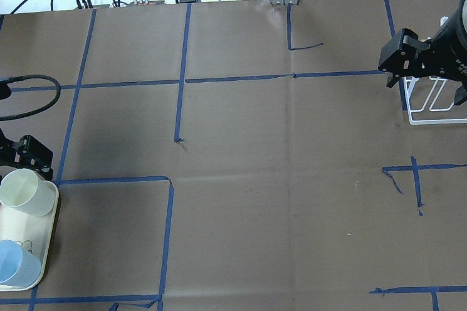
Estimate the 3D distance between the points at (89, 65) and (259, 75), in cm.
40.9
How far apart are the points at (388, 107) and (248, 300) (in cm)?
49.4
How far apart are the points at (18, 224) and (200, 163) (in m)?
0.376
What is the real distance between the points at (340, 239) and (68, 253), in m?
0.521
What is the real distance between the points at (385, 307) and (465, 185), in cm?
29.0
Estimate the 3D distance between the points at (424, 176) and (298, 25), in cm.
47.0
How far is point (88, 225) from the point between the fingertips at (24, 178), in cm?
15.5
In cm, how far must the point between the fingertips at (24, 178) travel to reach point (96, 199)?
15.6
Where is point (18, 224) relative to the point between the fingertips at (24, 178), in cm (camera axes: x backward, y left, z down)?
-11.4, 8.0, 9.2
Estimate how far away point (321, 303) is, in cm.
77.4
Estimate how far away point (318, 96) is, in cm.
95.4
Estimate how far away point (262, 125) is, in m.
0.937
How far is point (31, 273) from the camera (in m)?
0.783
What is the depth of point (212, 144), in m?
0.922
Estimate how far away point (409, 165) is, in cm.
87.7
